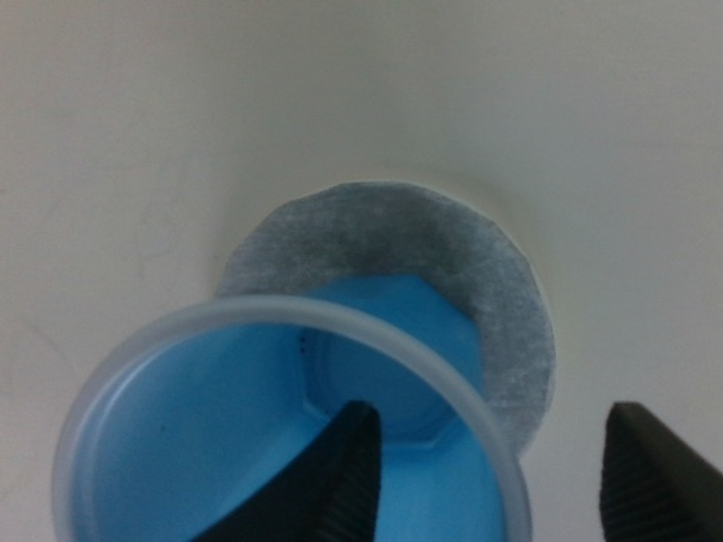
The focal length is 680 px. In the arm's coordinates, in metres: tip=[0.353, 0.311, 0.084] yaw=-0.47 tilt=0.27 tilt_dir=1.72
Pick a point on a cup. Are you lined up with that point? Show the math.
Cup: pixel (198, 429)
Spot straight below the gripper: (513, 369)
Gap right in the image ~ -0.071 m
Gap up in the image ~ -0.011 m
Image right, in the arm's axes = (cos(yaw), sin(yaw)) = (cos(-0.47), sin(-0.47)) = (0.892, -0.453)
Image up, in the arm's axes = (-sin(yaw), cos(yaw)) = (0.453, 0.892)
Move = gap right * image right + gap up * image up = -0.071 * (0.892, -0.453) + (-0.011) * (0.453, 0.892) = (-0.068, 0.022) m
Target = tip + move = (0.353, 0.311) + (-0.068, 0.022) = (0.285, 0.333) m
Length of the move = sqrt((-0.068)**2 + 0.022**2) = 0.071 m
Lined up (within 0.02 m)? 0.071 >= 0.02, so no
